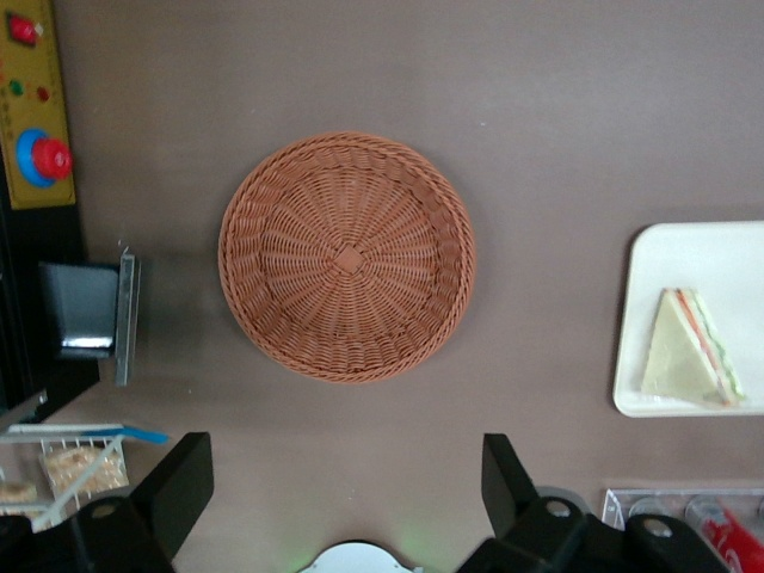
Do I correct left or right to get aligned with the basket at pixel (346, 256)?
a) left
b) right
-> a) left
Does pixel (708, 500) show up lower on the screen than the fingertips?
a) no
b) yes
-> b) yes
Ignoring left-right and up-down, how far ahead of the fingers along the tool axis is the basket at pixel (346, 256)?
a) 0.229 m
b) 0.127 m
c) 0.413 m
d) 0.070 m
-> c) 0.413 m
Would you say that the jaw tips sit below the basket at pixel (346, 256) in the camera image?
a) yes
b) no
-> a) yes
